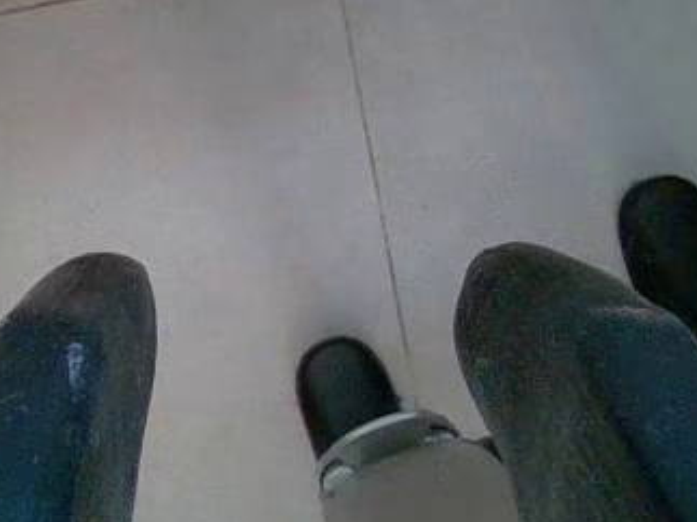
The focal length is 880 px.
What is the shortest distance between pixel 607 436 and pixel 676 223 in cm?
63.3

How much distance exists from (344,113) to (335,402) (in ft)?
0.707

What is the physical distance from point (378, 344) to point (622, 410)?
0.595 meters

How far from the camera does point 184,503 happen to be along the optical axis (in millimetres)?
654

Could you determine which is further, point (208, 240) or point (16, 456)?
point (208, 240)

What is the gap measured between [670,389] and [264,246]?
58.7cm

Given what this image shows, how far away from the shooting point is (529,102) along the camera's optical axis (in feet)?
2.168

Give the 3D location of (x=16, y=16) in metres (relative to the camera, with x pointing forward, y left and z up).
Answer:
(0.625, 0.255, 0.188)

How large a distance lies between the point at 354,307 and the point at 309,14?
0.742 feet

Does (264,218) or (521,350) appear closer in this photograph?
(521,350)

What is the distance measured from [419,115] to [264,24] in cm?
13.7

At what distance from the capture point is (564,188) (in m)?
0.665

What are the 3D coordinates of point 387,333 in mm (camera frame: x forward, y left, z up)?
(660, -27, -55)

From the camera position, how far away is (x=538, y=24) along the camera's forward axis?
2.162 ft

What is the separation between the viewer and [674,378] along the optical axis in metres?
0.070

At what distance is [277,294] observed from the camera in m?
0.651

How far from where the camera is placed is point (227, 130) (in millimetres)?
643

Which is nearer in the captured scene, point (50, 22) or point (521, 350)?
point (521, 350)

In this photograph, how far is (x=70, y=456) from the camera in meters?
0.060

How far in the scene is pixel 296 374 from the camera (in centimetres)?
65.5

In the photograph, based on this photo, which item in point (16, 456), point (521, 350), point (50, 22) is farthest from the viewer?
point (50, 22)

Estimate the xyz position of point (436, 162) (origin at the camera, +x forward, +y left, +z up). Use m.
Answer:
(0.657, -0.065, 0.074)

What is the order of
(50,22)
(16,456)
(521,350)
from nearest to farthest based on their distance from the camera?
1. (16,456)
2. (521,350)
3. (50,22)
